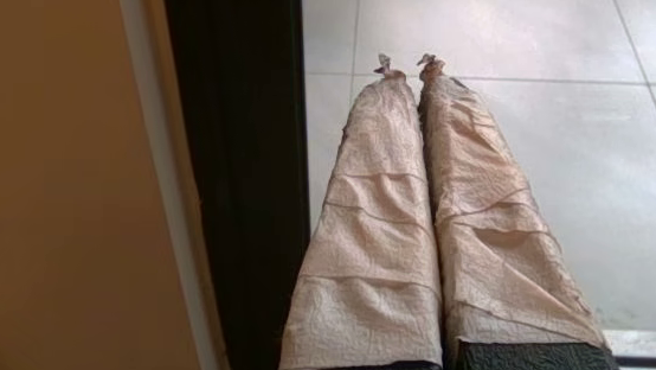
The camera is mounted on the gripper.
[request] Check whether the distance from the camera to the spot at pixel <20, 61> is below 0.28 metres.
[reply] no
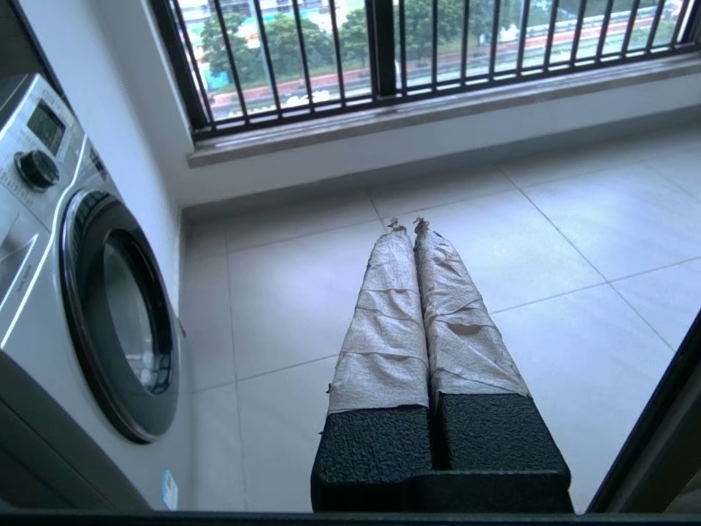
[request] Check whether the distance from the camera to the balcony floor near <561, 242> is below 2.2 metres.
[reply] yes
